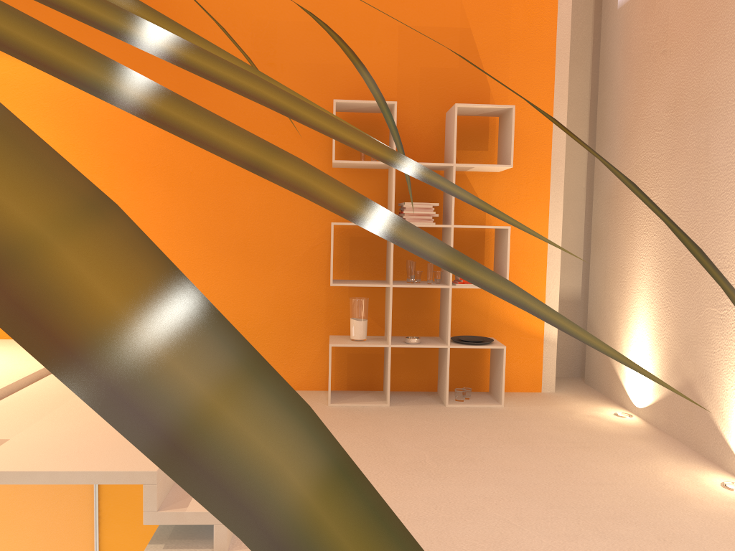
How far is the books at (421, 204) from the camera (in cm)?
430.4
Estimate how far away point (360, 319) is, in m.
4.29
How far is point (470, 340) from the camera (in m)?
4.38
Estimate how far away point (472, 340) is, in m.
4.38
